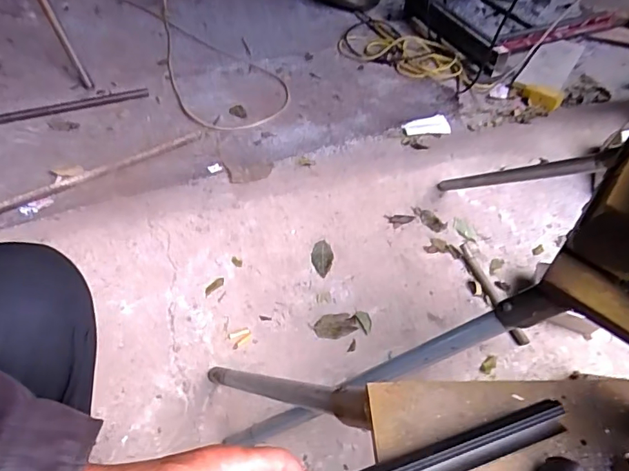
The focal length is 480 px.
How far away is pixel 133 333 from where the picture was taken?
783mm

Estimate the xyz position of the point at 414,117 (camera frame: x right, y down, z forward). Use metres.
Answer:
(0.270, -0.320, 1.316)

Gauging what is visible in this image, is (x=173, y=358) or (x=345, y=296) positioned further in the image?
(x=345, y=296)

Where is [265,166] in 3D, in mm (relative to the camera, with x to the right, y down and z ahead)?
(-112, -157, 1102)

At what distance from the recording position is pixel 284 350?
0.811 metres

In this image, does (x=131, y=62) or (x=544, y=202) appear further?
(x=131, y=62)

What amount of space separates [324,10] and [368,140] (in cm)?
72.2

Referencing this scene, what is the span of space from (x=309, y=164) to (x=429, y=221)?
314 millimetres

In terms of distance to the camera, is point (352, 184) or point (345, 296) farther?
point (352, 184)

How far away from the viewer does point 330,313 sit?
0.852 metres

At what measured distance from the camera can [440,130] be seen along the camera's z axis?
129.0cm

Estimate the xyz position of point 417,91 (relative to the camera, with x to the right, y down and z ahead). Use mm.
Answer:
(297, -413, 1403)

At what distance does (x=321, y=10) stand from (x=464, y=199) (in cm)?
97.6

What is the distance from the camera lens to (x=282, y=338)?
82.4 centimetres

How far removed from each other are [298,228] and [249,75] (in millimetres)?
667

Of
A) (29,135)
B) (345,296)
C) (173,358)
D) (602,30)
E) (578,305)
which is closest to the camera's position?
(578,305)

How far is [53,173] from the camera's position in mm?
1037

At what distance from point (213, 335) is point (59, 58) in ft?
3.103

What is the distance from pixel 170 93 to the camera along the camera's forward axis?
132.7 centimetres

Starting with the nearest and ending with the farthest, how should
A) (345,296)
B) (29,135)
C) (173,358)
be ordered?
(173,358), (345,296), (29,135)

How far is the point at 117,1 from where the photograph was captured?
1585 mm

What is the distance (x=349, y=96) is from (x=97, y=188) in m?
0.727

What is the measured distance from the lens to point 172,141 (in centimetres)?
112.6
